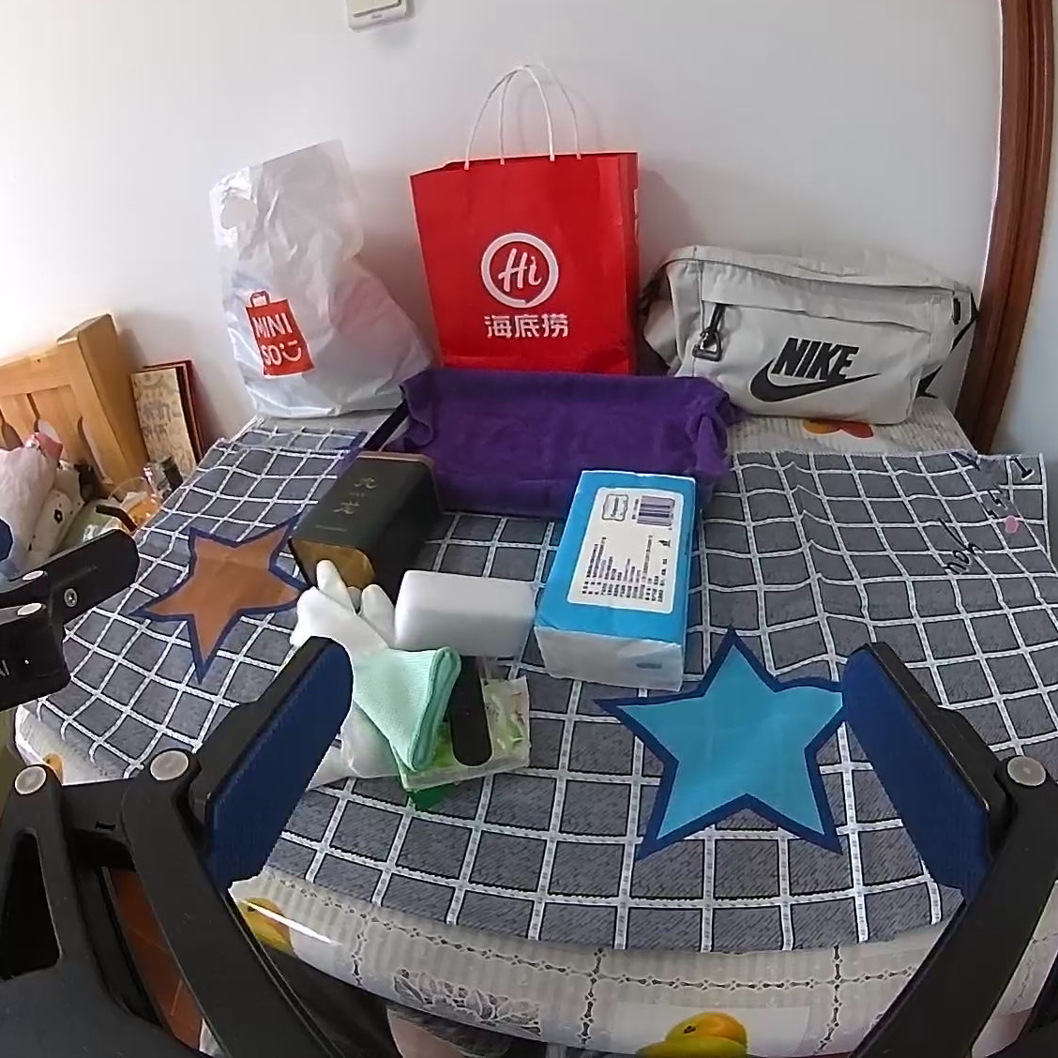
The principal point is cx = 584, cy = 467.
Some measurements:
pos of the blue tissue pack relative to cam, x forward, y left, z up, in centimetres (33.5, -0.7, -8.4)
